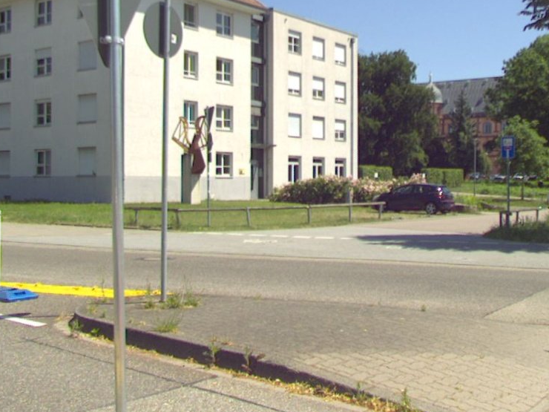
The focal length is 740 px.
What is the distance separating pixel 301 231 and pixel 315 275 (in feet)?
33.3

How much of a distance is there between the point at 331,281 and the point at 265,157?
121ft

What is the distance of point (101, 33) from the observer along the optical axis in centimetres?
3745

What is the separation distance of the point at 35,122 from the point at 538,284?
116 ft

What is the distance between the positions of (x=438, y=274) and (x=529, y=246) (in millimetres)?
5844

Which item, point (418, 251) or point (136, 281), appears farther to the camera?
point (418, 251)

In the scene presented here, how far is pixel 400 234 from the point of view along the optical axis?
21199 millimetres

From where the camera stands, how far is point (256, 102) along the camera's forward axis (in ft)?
152

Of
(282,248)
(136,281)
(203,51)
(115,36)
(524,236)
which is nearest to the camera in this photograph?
(136,281)

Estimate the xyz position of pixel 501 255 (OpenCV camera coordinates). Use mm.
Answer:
(4514, 956, 14701)

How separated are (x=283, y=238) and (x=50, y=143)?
24645 millimetres

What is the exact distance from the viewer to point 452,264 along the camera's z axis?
44.8ft

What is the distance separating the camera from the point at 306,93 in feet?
163

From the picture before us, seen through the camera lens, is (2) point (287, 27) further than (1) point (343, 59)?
No

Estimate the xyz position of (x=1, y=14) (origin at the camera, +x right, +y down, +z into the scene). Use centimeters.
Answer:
(-1600, -1088, 4307)

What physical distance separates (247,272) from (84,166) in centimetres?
2830

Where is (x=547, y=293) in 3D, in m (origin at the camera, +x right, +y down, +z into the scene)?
(3.53, 1.09, 9.58)

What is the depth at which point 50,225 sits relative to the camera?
83.1 feet

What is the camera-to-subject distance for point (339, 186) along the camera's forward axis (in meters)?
40.0

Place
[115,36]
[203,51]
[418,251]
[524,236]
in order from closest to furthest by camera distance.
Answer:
[418,251]
[524,236]
[115,36]
[203,51]

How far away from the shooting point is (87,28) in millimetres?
38053

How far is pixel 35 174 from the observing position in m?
41.0
